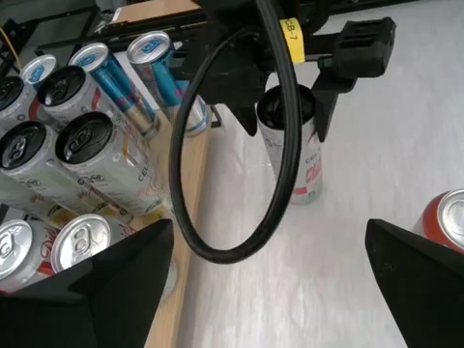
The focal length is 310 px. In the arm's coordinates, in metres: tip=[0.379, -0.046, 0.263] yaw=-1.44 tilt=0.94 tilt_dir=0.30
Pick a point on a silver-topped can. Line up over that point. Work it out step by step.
Silver-topped can: at (14, 262)
Where the gripper would land: (307, 329)
Gap right in the picture ≈ -0.230 m
Gap up in the picture ≈ 0.037 m
Picture right, in the arm's axes = (cos(yaw), sin(yaw)) = (cos(-1.44), sin(-1.44)) = (0.130, -0.991)
Picture up, in the arm's axes = (-sin(yaw), cos(yaw)) = (0.991, 0.130)
Move = gap right · picture right + gap up · picture up = -0.230 · (0.130, -0.991) + 0.037 · (0.991, 0.130) = (0.007, 0.233) m
Target = tip + move = (0.379, -0.046) + (0.007, 0.233) = (0.386, 0.187) m
Length of the move = √(0.007² + 0.233²) = 0.233 m
Lined up already (within 0.02 m)? 0.233 ≥ 0.02, so no
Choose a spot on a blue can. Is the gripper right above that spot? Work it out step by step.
Blue can: at (93, 58)
Where the gripper would land: (307, 329)
Gap right in the picture ≈ -0.200 m
Gap up in the picture ≈ 0.263 m
Picture right, in the arm's axes = (cos(yaw), sin(yaw)) = (cos(-1.44), sin(-1.44)) = (0.130, -0.991)
Picture up, in the arm's axes = (-sin(yaw), cos(yaw)) = (0.991, 0.130)
Move = gap right · picture right + gap up · picture up = -0.200 · (0.130, -0.991) + 0.263 · (0.991, 0.130) = (0.235, 0.232) m
Target = tip + move = (0.379, -0.046) + (0.235, 0.232) = (0.614, 0.186) m
Length of the move = √(0.235² + 0.232²) = 0.330 m
Lined up (within 0.02 m)? 0.330 ≥ 0.02, so no
